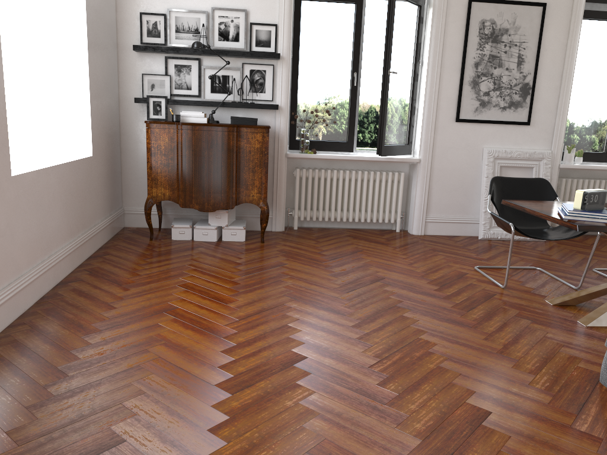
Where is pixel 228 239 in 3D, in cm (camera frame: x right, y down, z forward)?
(-79, 1, 554)

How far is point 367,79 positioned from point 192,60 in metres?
4.26

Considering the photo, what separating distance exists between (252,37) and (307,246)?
231 centimetres

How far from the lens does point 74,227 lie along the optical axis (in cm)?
437

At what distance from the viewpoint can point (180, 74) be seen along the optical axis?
563cm

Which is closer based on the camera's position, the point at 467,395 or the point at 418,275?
the point at 467,395

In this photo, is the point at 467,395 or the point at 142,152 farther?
the point at 142,152

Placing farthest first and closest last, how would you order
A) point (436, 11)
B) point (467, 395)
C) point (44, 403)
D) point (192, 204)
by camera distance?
point (436, 11)
point (192, 204)
point (467, 395)
point (44, 403)

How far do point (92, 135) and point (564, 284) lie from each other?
14.4 feet

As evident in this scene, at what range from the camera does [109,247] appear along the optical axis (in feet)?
16.7

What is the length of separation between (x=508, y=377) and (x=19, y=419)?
238 cm

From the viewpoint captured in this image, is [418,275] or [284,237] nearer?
[418,275]

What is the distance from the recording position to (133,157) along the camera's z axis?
5808mm

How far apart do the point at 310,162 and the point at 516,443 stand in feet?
15.0

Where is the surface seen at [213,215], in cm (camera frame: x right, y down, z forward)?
(-94, -25, 548)

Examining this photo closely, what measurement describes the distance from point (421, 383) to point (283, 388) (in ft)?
2.35

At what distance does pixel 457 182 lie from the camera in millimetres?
6197

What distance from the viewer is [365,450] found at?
7.02ft

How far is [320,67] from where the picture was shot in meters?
6.04

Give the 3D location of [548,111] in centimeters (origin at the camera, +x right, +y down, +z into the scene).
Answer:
(284, -148, 610)

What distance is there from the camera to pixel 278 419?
2.33 meters

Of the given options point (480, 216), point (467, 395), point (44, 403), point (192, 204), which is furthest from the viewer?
point (480, 216)

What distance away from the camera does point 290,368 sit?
9.21 ft
